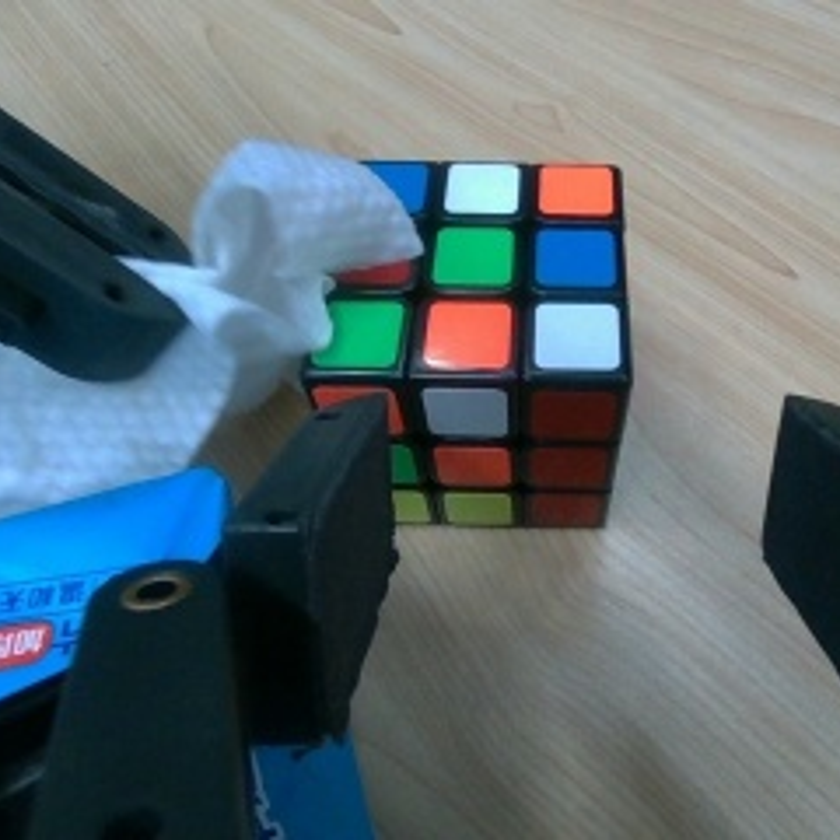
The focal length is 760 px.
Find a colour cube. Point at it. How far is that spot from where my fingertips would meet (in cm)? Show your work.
Where the fingertips would meet: at (566, 463), depth ≈ 11.2 cm
Colour cube: at (484, 327), depth ≈ 13.0 cm
Forward = object depth - fingertip depth = 13.0 - 11.2 = 1.8 cm
Right of the fingertips ≈ -1.3 cm
Down from the fingertips ≈ -2.2 cm
Distance = √(forward² + right² + down²) = √(1.8² + (-1.3)² + (-2.2)²) = 3.1 cm
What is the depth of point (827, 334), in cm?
19.9
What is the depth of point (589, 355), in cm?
12.6
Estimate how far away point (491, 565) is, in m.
0.166
